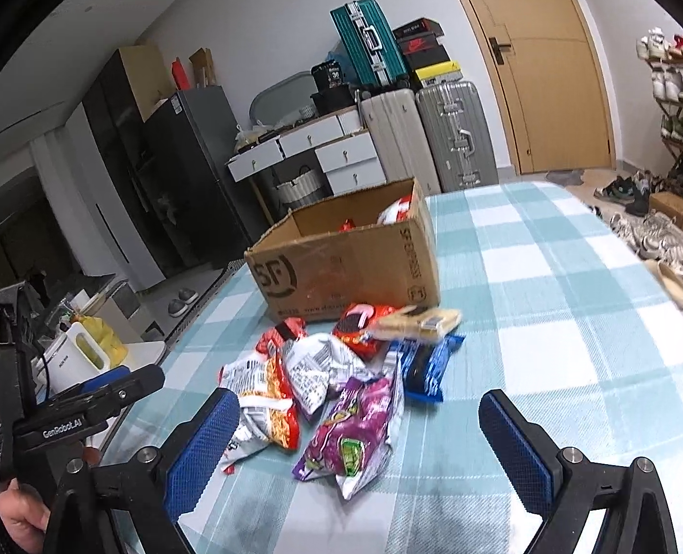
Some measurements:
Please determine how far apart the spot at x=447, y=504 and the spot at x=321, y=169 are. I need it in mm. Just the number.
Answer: 2221
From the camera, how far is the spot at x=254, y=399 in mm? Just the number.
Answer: 225
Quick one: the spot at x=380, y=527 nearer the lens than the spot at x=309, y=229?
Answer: yes
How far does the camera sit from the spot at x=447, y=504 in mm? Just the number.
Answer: 142
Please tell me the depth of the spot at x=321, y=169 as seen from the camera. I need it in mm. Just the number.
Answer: 2135
